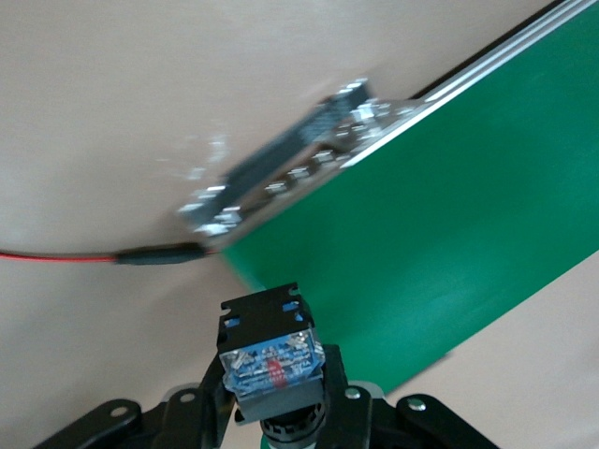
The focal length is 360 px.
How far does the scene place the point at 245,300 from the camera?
0.481 ft

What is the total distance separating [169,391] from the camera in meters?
0.271

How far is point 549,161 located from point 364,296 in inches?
5.24

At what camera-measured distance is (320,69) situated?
0.754 feet

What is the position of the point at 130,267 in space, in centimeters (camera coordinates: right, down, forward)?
(-11.6, 2.6, 24.4)

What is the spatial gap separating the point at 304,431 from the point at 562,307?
33.7 cm

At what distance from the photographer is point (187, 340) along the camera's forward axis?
273 millimetres

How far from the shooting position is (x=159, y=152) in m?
0.224

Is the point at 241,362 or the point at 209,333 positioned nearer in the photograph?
the point at 241,362

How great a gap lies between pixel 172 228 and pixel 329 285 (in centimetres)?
11.4

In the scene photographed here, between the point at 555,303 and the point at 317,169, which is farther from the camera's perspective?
the point at 555,303

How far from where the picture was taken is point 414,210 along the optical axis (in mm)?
200

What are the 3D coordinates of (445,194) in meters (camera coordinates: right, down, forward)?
(0.079, -0.019, 0.201)

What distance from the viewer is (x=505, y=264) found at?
22.5cm

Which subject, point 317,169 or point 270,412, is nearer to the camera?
point 270,412

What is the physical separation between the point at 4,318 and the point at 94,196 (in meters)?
0.104

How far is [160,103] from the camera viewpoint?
0.706 feet

